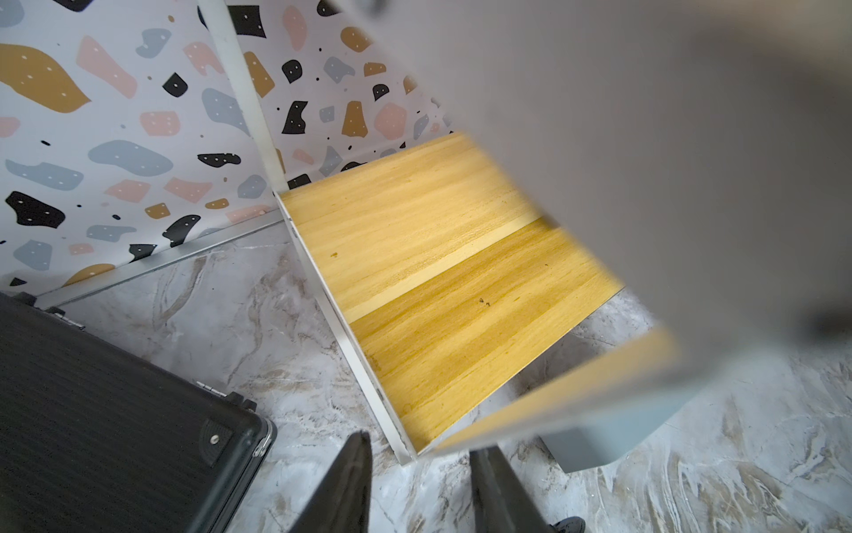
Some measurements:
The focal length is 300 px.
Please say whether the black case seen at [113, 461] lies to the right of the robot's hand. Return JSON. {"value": false}
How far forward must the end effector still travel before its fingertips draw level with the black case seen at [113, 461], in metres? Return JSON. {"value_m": 0.076}
